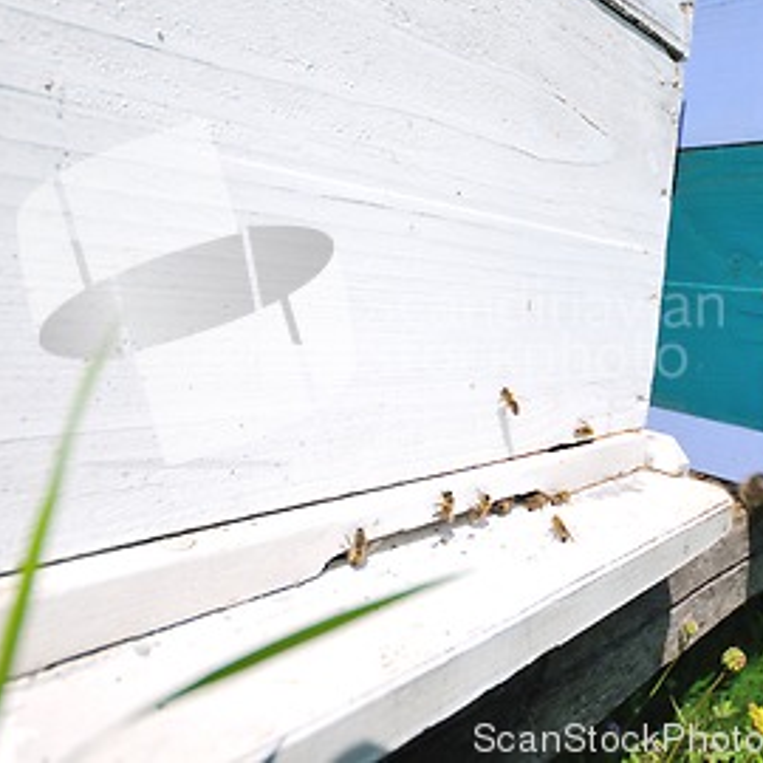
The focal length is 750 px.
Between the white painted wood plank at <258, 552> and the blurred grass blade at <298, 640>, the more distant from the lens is the white painted wood plank.
